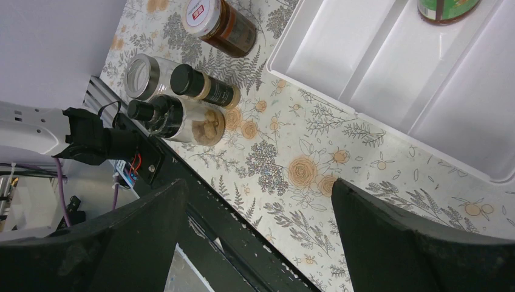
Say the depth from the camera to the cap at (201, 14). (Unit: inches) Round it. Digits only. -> 13
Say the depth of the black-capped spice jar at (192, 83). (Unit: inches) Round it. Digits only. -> 13
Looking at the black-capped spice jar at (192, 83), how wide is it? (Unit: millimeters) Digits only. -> 34
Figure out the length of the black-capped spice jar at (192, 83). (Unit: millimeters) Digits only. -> 109
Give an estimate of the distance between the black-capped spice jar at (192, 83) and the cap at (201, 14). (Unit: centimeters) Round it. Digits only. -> 9
